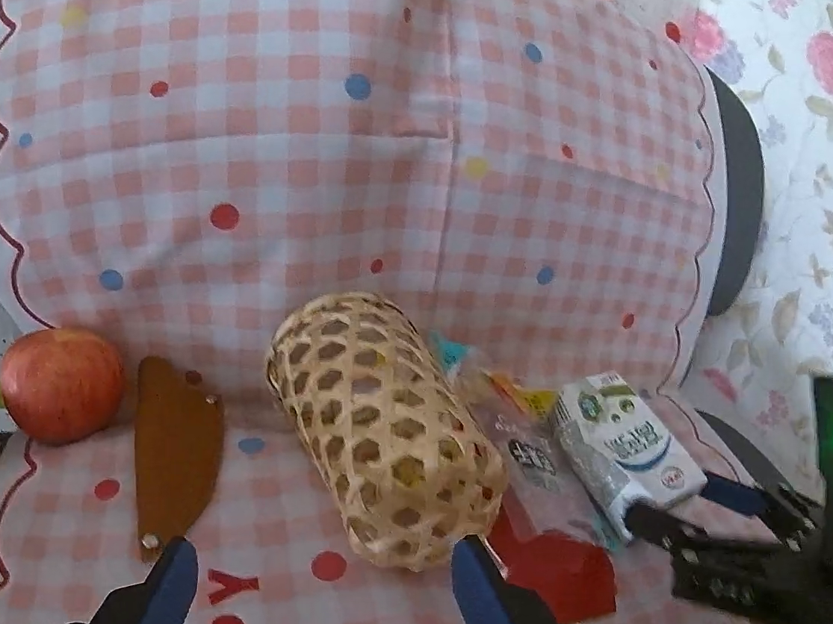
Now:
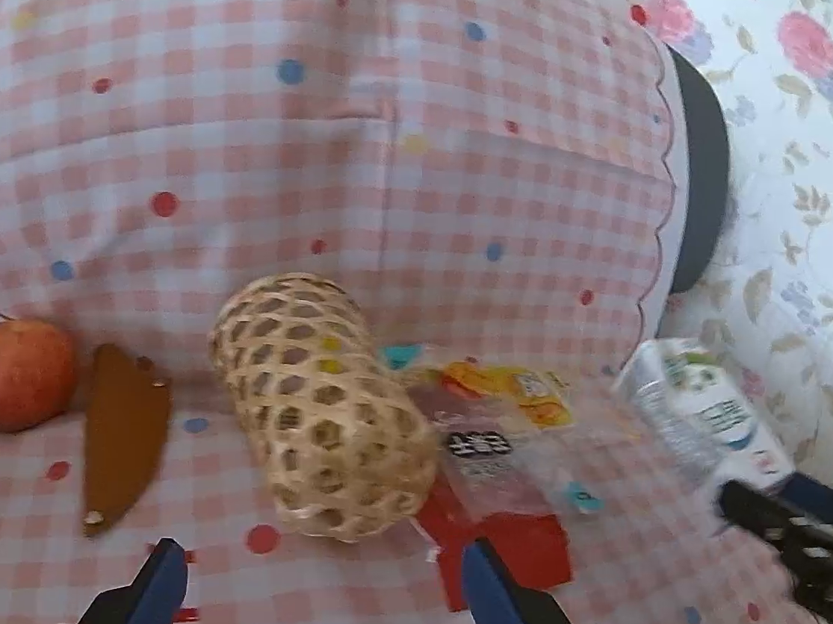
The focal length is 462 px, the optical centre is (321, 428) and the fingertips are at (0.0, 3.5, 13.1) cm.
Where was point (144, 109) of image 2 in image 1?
[204, 116]
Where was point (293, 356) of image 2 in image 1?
[362, 384]
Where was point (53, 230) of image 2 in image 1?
[103, 237]
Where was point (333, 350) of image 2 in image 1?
[404, 378]
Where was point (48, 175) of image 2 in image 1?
[99, 179]
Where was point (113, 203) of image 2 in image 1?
[169, 212]
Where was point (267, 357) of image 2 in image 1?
[335, 384]
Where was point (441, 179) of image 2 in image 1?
[499, 202]
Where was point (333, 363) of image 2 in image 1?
[404, 392]
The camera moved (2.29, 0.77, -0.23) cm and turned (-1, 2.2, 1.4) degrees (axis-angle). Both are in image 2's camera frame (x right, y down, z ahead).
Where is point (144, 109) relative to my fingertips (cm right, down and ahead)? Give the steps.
In image 1: (204, 116)
Lens distortion: too large to triangulate
Estimated depth ≈ 18.4 cm
Right of the camera ≈ -9.2 cm
Down from the camera ≈ -16.6 cm
Offset = (right, down, depth) − fingertips = (-9.2, -16.6, 18.4) − (0.0, 3.5, 13.1) = (-9.2, -20.1, 5.3) cm
Between the fingers? no
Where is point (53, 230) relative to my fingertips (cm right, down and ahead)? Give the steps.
In image 1: (103, 237)
Lens distortion: too large to triangulate
Estimated depth ≈ 21.4 cm
Right of the camera ≈ -15.3 cm
Down from the camera ≈ -11.4 cm
Offset = (right, down, depth) − fingertips = (-15.3, -11.4, 21.4) − (0.0, 3.5, 13.1) = (-15.3, -14.9, 8.3) cm
Between the fingers? no
